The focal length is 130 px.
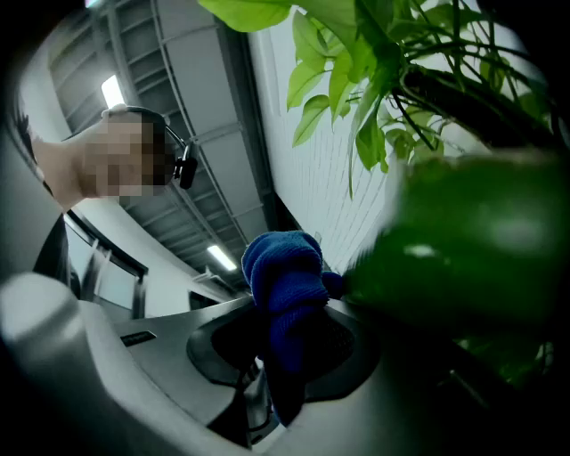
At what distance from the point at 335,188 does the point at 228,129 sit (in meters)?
1.482

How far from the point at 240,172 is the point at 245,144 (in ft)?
1.367

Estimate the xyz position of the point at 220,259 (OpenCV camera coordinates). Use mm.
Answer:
(-1675, 807, 3297)

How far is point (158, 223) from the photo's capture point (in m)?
1.922

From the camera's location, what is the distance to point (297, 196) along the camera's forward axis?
1.715m

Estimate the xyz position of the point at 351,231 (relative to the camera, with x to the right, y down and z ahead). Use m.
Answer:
(0.502, 0.018, 0.957)

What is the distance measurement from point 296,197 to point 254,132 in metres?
1.260

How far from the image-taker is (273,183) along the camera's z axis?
8.373ft

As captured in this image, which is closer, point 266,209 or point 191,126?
point 191,126

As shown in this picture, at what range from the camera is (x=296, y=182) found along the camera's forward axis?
1583mm

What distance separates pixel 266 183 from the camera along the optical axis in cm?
257.2

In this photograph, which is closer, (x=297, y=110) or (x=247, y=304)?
(x=247, y=304)

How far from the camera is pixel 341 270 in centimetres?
127.0

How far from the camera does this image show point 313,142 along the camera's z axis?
98.2 centimetres

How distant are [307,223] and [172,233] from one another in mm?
2557

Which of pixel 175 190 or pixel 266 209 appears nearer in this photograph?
pixel 175 190

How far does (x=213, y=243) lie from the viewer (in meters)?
2.865
